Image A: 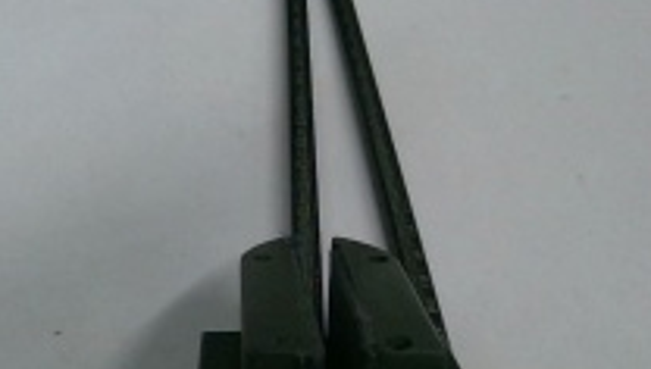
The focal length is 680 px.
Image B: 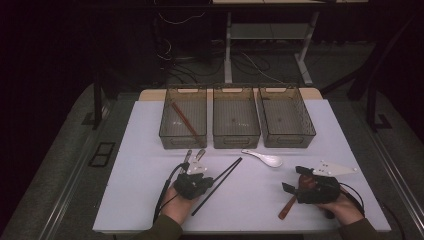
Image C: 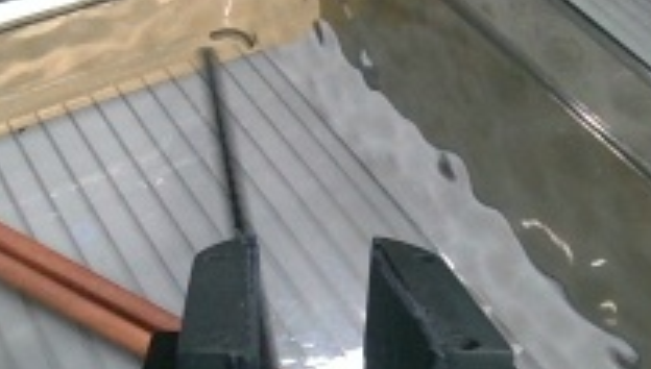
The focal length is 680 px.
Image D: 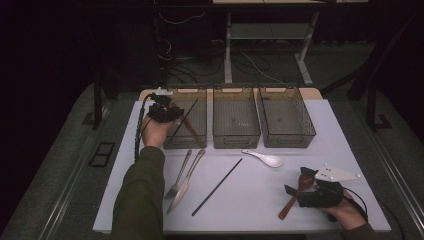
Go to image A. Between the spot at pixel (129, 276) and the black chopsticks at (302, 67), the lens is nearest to the spot at pixel (129, 276).
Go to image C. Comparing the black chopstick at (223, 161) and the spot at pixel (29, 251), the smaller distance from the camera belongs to the spot at pixel (29, 251).
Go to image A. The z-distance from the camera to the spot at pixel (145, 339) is 0.107 meters.
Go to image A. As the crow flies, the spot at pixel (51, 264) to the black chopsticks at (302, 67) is 0.065 meters.
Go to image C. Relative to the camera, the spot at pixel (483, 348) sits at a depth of 0.077 meters.
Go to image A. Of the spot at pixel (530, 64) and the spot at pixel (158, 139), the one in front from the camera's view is the spot at pixel (158, 139).
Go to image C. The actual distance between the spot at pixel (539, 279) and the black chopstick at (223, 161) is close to 0.108 meters.
